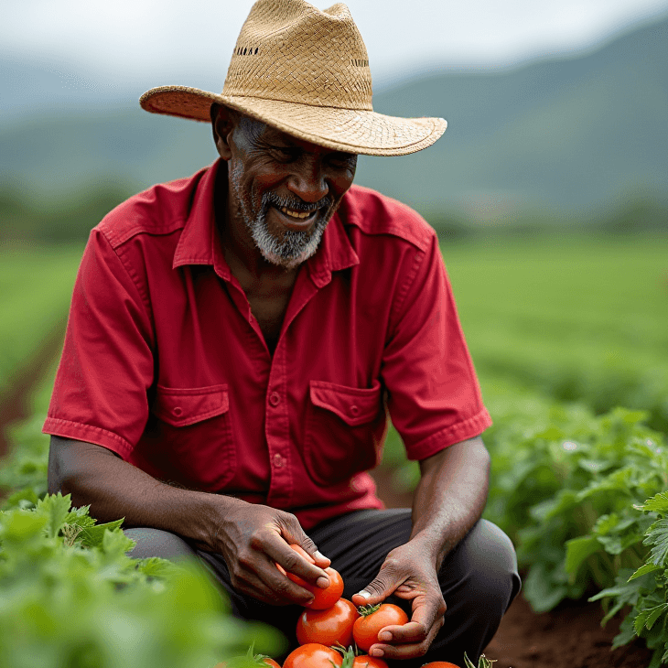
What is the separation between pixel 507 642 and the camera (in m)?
3.95

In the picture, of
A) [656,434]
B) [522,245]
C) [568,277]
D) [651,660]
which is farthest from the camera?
[522,245]

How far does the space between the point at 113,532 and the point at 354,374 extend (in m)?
1.32

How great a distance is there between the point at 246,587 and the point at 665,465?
1743 millimetres

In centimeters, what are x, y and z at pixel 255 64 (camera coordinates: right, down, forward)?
(-28, -98, 309)

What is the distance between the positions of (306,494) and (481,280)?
28290 mm

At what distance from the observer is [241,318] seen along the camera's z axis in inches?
126

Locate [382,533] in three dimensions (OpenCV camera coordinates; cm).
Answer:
(19, 77, 315)

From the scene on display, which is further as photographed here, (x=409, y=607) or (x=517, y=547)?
(x=517, y=547)

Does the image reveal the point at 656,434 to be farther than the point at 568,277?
No

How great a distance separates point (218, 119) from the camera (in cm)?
325

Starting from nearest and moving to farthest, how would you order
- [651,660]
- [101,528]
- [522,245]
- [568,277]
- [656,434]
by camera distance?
[101,528] < [651,660] < [656,434] < [568,277] < [522,245]

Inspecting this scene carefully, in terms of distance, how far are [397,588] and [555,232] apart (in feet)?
241

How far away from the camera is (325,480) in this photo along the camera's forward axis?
131 inches

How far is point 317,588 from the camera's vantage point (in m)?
2.51

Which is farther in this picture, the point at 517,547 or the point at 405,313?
the point at 517,547

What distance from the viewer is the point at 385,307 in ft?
10.9

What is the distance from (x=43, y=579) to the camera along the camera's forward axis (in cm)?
153

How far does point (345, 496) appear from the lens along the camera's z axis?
11.1ft

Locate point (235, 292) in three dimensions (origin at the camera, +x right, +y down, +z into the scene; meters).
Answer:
(-0.37, -0.16, 3.18)

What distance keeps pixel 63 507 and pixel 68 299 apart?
3096cm

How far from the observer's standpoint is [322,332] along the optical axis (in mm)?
3279

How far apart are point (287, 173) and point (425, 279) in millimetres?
730
